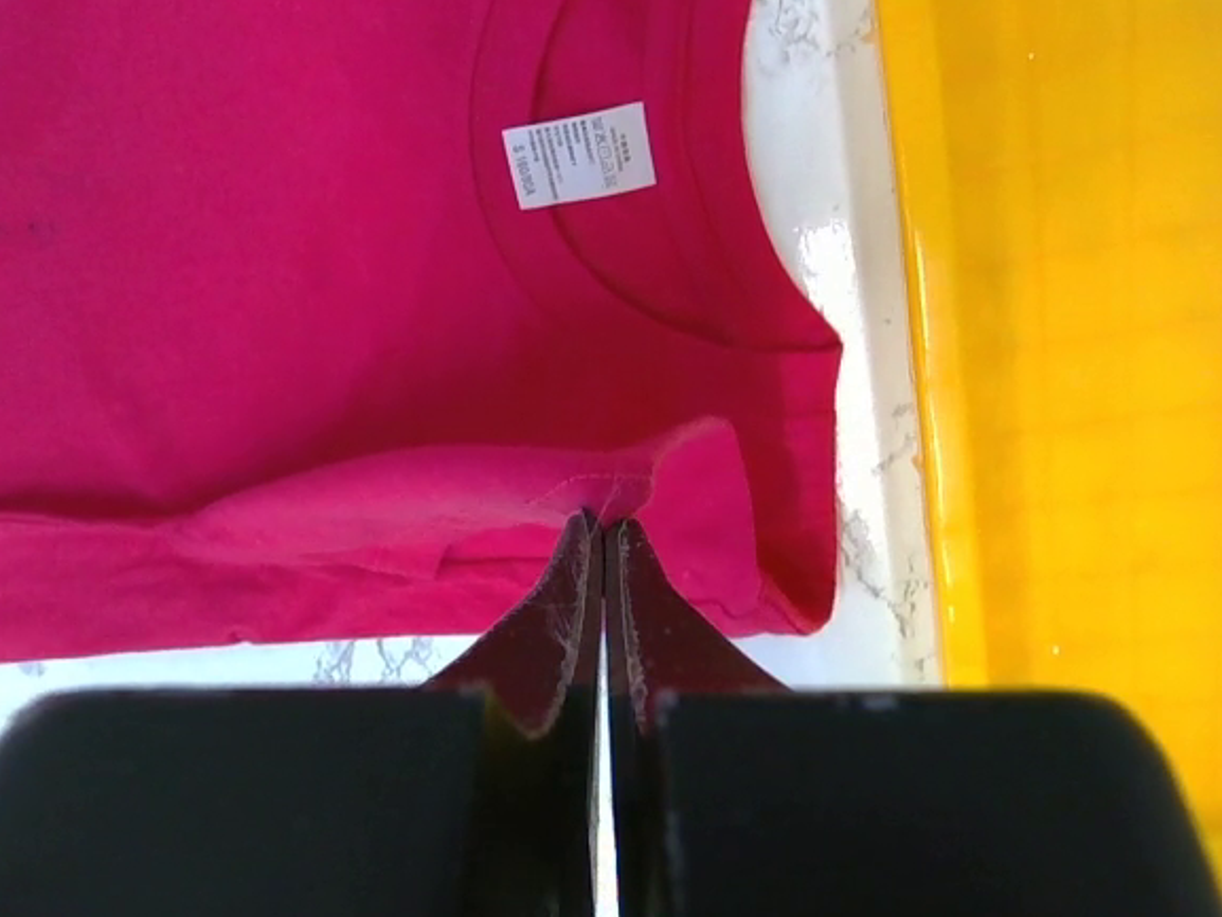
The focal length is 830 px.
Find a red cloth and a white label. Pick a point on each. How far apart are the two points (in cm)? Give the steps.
Red cloth: at (325, 229), depth ≈ 26.9 cm
White label: at (574, 155), depth ≈ 25.2 cm
Gap across the image ≈ 8.4 cm
Depth gap = 26.9 - 25.2 = 1.7 cm
Total distance = √(gap across the image² + depth gap²) = √(8.4² + 1.7²) = 8.6 cm
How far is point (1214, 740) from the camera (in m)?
0.29
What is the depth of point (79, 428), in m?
0.31
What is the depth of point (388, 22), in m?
0.24
